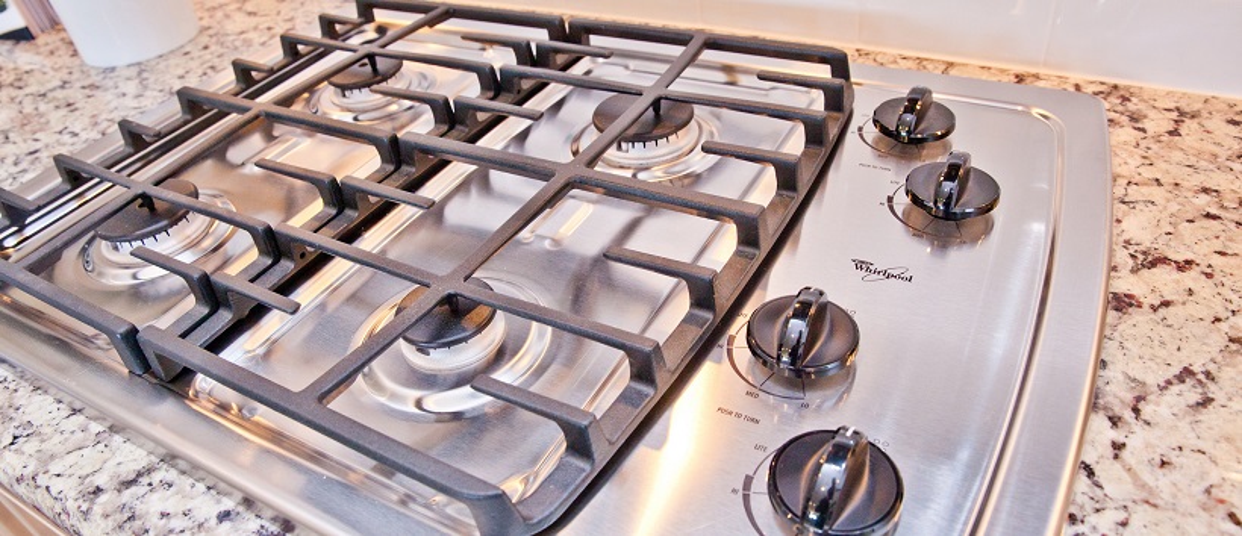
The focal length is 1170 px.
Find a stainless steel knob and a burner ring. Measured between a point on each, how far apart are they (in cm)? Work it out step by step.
Stainless steel knob: pixel (803, 335), depth ≈ 49.2 cm
Burner ring: pixel (453, 364), depth ≈ 53.1 cm
Gap in the image plane ≈ 15.4 cm
Depth gap = 53.1 − 49.2 = 3.9 cm
Total distance = √(gap in the image plane² + depth gap²) = √(15.4² + 3.9²) = 15.9 cm
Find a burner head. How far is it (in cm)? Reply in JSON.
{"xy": [645, 123], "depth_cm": 66.4}
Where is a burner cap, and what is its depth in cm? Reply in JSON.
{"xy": [147, 215], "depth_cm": 63.3}
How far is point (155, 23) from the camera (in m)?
0.882
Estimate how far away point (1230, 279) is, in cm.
54.8
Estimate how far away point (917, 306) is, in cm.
54.2
